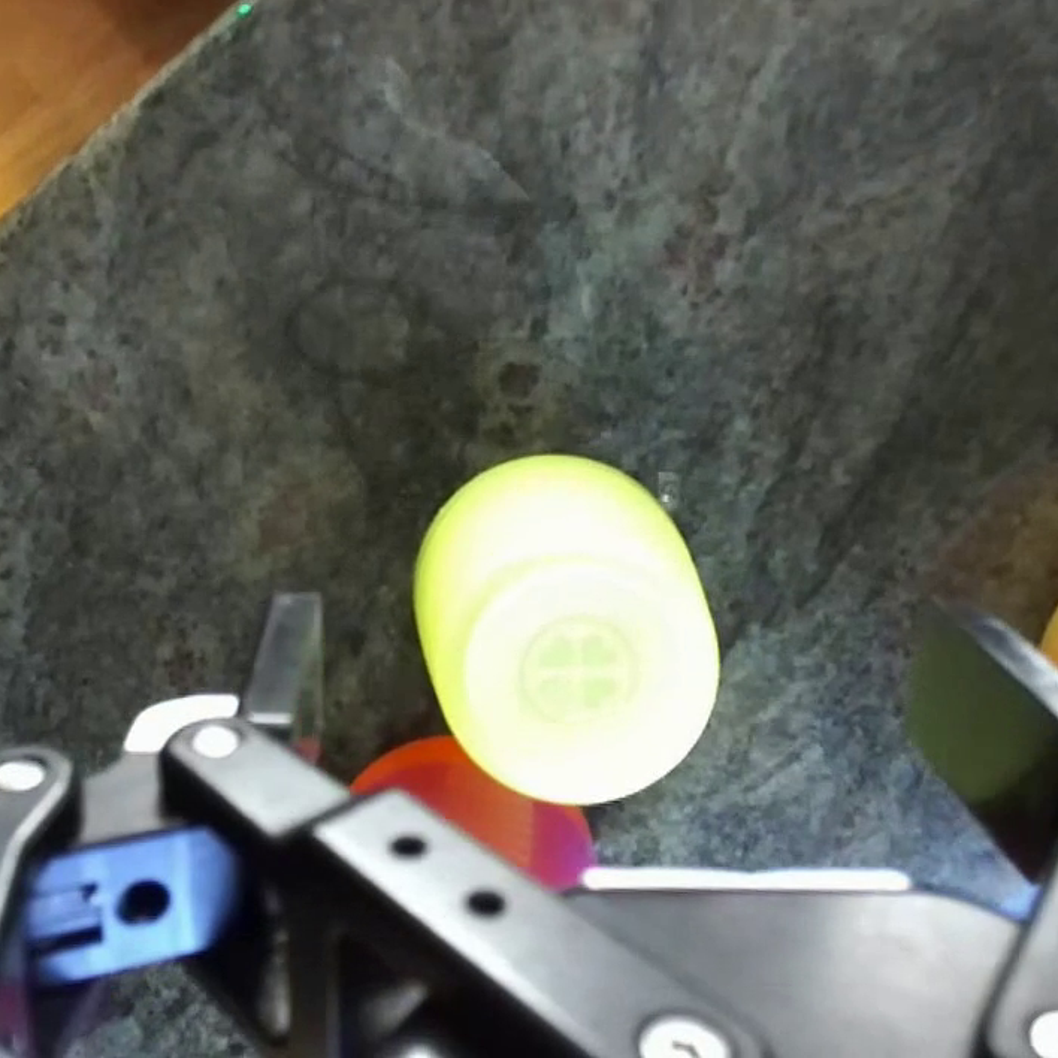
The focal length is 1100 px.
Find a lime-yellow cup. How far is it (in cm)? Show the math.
Location: (567, 629)
Endpoints: (430, 678), (699, 581)
Size in the image = √((699 - 430)² + (678 - 581)²) = 286 px
Actual size ≈ 6.0 cm
Depth = focal length × actual size / size in the image = 1100 × 6.0 / 286 = 23.1 cm
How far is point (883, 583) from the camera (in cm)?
29.6
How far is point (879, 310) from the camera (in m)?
0.287
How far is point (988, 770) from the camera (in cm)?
13.7
